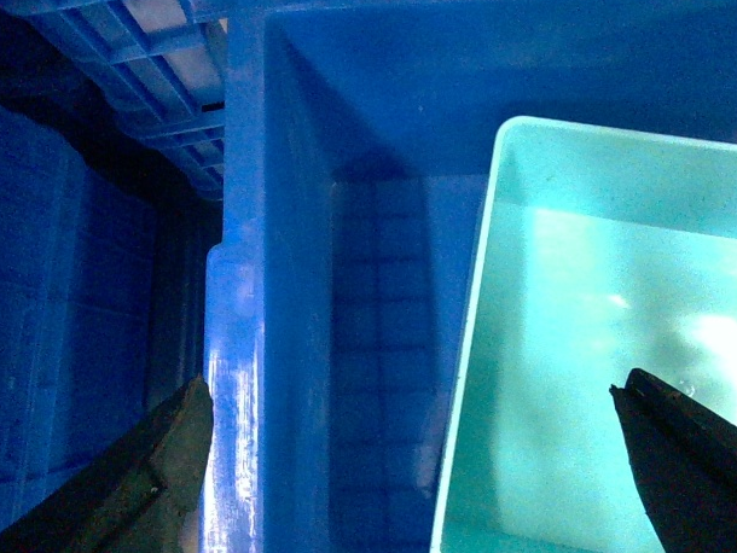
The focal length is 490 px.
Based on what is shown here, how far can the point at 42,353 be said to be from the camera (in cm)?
38.1

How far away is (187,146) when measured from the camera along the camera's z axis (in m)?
0.431

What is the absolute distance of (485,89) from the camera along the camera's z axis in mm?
248

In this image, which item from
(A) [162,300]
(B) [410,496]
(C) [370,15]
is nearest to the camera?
(C) [370,15]

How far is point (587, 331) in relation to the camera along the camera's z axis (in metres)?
0.325

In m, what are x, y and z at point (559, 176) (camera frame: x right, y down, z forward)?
(0.111, -0.058, 0.284)

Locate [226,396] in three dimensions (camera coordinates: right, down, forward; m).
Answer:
(-0.049, 0.041, 0.169)

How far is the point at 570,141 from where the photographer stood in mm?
245

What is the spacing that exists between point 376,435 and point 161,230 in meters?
0.369

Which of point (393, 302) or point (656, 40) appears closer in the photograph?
point (656, 40)

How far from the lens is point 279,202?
209 mm

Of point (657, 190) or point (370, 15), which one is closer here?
point (370, 15)

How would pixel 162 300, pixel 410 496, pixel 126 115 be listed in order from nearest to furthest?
pixel 410 496
pixel 126 115
pixel 162 300

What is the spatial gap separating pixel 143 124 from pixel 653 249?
390 millimetres

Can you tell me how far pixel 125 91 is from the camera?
353 millimetres

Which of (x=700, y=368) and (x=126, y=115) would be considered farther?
(x=126, y=115)

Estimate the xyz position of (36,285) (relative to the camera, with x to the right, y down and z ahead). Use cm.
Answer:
(-25.5, 0.7, 38.0)

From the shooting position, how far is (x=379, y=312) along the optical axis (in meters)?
0.345

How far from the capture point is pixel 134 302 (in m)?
0.523

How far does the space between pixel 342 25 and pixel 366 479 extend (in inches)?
10.49

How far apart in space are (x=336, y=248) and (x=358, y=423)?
0.123m

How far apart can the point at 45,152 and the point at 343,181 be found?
246 mm

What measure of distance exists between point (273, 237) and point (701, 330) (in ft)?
0.961
